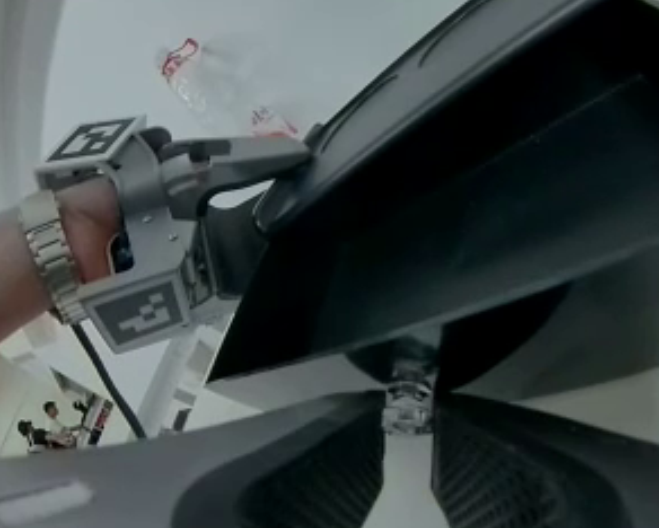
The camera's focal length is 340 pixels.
Prompt: 0.074 m — is the spot at pixel 508,23 closer than that to the camera?
Response: No

Prompt: Report the depth value at the spot at pixel 217,229. (Unit: metres) Digits only.
Response: 0.256

Prompt: Looking at this photo, what's the depth of the spot at pixel 578,436? (Unit: metres) Digits only.
Response: 0.066

Prompt: Estimate how far from the lens the spot at pixel 321,436 is. (Unit: metres) Digits only.
Response: 0.082

Prompt: Say which is nearer to the lens: the spot at pixel 127,100 or the spot at pixel 267,150.
Response: spot at pixel 267,150

Prompt: How far does the spot at pixel 109,50 lie from the point of view of this shot? (Unit: metres) Digits only.
Response: 0.489

